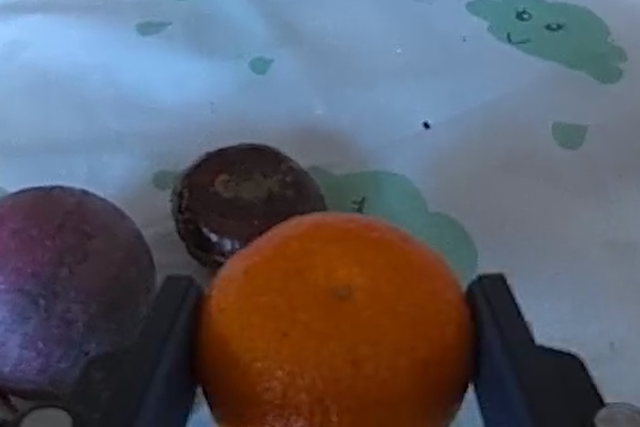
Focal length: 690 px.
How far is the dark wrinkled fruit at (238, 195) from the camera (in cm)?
17.6
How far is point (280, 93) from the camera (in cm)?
22.8
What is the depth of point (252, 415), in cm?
9.5
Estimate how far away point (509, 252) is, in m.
0.175
